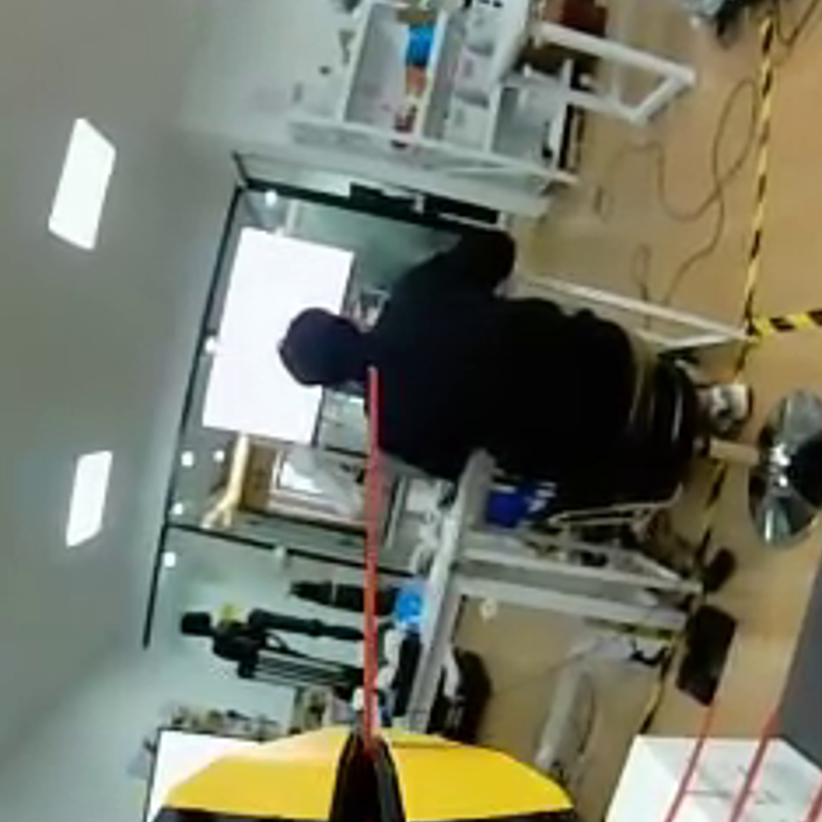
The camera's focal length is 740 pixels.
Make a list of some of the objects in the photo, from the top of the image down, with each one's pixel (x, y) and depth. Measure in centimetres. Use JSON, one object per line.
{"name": "white desk", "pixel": [624, 589], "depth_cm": 192.0}
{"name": "black tripod", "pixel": [257, 645], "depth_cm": 391.1}

